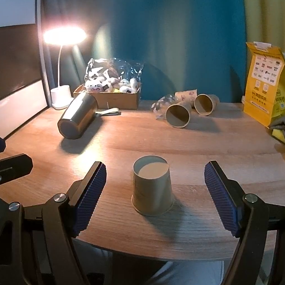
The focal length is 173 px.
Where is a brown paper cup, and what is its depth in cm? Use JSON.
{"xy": [152, 190], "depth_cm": 22.5}
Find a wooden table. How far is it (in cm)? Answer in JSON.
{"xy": [213, 136], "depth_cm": 45.1}
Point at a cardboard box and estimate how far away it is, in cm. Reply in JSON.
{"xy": [110, 96], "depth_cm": 60.0}
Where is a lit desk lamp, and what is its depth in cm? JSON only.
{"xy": [62, 36], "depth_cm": 51.2}
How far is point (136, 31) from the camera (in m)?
0.59
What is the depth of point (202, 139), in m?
0.44
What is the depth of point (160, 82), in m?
0.70
